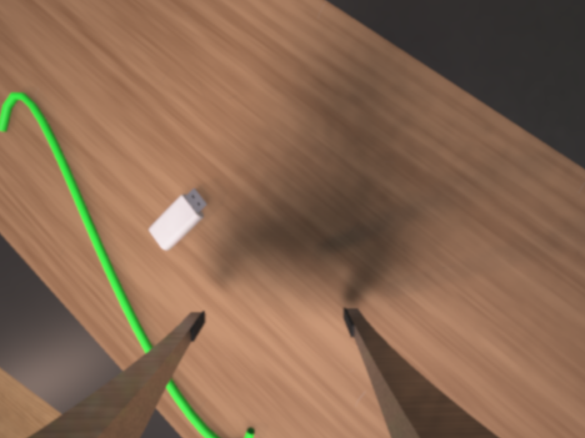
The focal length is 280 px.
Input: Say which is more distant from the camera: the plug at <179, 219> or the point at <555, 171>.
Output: the plug at <179, 219>
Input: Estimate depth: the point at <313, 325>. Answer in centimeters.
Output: 17.2 cm
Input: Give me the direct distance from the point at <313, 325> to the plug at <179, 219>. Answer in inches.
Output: 4.3 in
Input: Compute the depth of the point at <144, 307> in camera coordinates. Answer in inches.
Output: 8.0 in
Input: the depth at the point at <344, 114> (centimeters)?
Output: 16.2 cm
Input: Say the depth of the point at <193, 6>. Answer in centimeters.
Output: 18.4 cm
